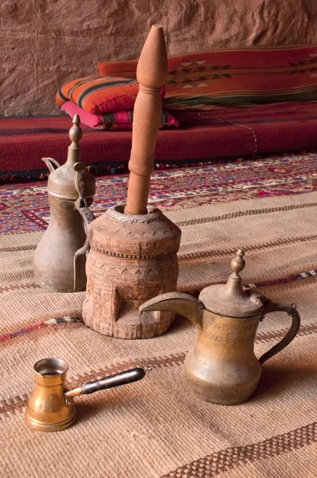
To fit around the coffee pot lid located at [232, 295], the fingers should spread 0.10 meters.
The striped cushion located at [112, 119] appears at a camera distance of 3.28 meters.
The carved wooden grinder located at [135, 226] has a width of 0.14 meters.
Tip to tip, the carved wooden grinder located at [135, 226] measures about 0.51 meters.
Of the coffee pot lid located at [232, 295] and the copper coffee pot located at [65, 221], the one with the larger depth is the copper coffee pot.
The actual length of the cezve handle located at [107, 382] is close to 0.12 meters.
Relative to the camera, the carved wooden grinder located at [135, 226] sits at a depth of 1.50 meters.
